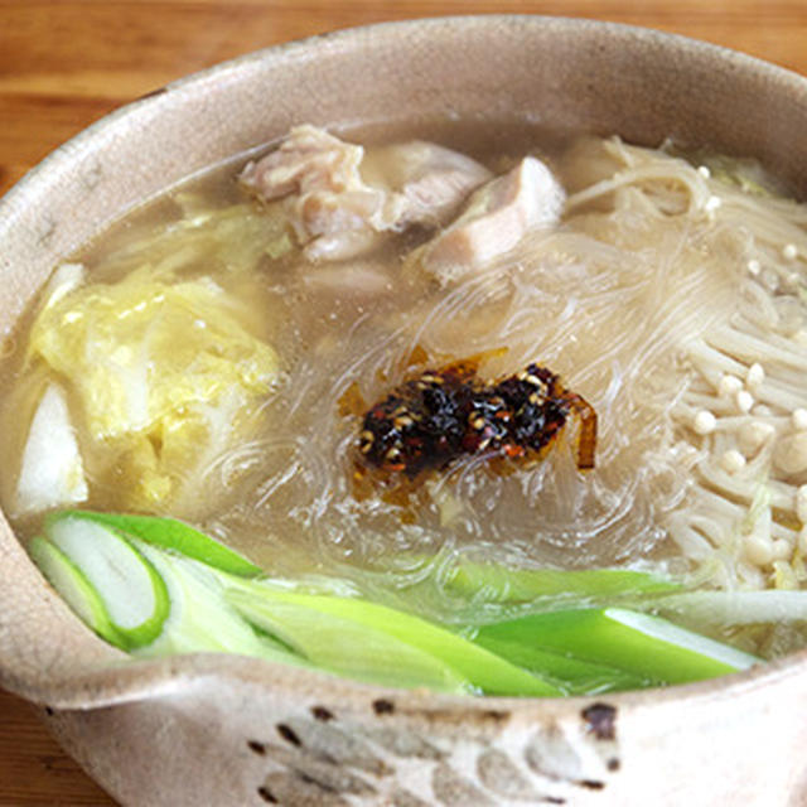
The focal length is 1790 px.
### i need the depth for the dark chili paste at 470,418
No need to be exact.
Around 38cm.

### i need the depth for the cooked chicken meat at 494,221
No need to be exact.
Around 43cm.

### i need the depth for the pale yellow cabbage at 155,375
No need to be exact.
Around 40cm.

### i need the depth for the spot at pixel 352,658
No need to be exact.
Around 33cm.

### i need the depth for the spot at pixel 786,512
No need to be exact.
Around 38cm.

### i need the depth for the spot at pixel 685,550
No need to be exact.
Around 37cm.

